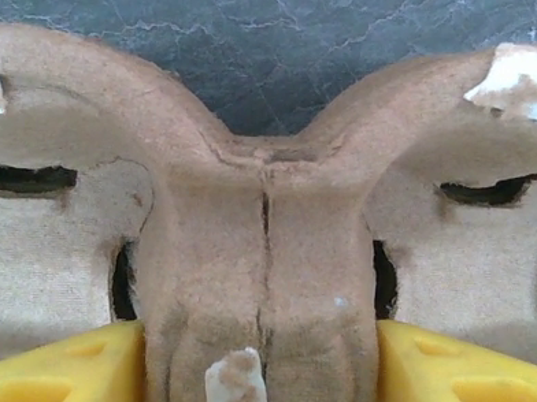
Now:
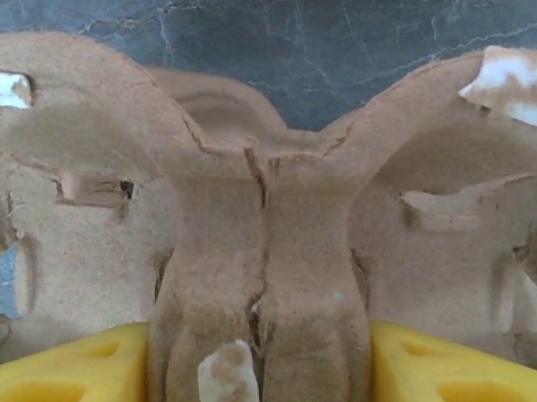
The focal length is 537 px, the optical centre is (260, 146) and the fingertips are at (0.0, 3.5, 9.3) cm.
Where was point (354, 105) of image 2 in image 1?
[335, 54]
